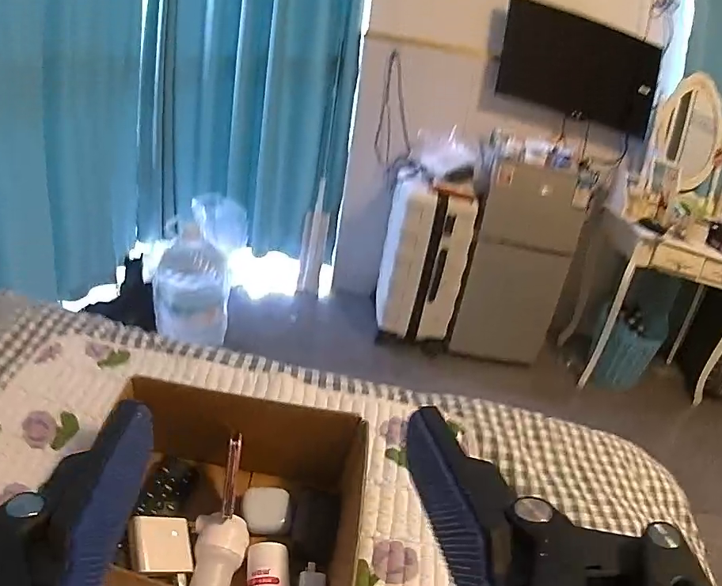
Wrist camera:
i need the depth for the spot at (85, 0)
1.27m.
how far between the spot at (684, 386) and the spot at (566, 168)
1.30m.
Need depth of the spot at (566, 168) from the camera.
1.64m.
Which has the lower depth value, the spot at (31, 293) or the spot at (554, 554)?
The spot at (554, 554).
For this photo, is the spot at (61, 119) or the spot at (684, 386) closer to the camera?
The spot at (61, 119).
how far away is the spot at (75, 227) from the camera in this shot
1.57m.
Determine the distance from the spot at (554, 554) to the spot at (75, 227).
1.87m.
